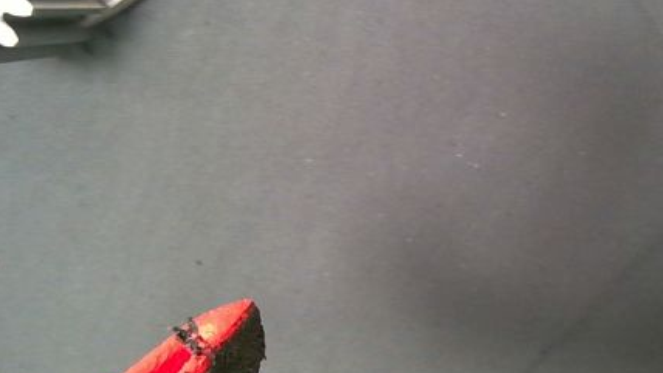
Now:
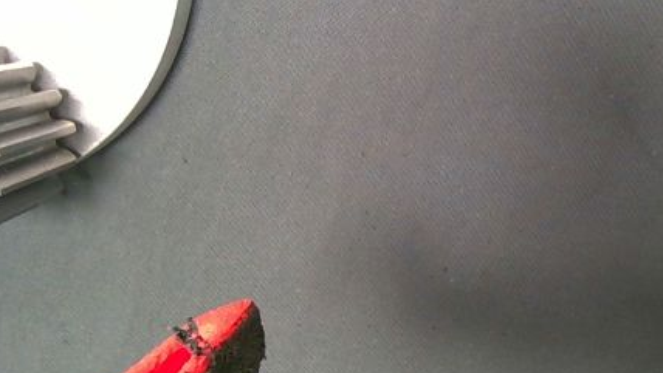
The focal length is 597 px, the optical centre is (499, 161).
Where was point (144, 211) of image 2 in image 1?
[165, 72]
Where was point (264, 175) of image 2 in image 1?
[281, 39]
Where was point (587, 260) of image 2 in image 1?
[593, 139]
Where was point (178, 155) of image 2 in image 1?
[200, 16]
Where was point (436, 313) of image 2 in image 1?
[442, 189]
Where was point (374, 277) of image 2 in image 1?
[383, 149]
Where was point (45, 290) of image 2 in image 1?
[66, 150]
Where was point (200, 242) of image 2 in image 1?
[217, 106]
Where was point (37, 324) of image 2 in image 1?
[57, 185]
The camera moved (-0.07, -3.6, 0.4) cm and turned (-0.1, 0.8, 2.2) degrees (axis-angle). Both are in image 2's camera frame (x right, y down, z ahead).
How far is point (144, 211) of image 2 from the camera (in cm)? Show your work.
Match in image 1: (165, 72)
Lens distortion: small
Without the rotation = (165, 72) rotated by (0.1, -0.8, -2.2) degrees = (151, 83)
Parallax in y = 83 - 211 = -128 px
Pixels from centre = 83 - 161 = -78 px
Depth = (focal length × move down - pixels from centre × move ahead) / parallax = (597 × (-3.6) - (-78) × 0.4) / (-128) = (-2149.2 - (-31.2)) / (-128) = -2118 / (-128) = 16.5 cm
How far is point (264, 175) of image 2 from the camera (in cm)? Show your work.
Match in image 1: (281, 39)
Lens distortion: small
Without the rotation = (281, 39) rotated by (0.1, -0.8, -2.2) degrees = (267, 46)
Parallax in y = 46 - 175 = -129 px
Pixels from centre = 46 - 161 = -115 px
Depth = (focal length × move down - pixels from centre × move ahead) / parallax = (597 × (-3.6) - (-115) × 0.4) / (-129) = (-2149.2 - (-46)) / (-129) = -2103.2 / (-129) = 16.3 cm
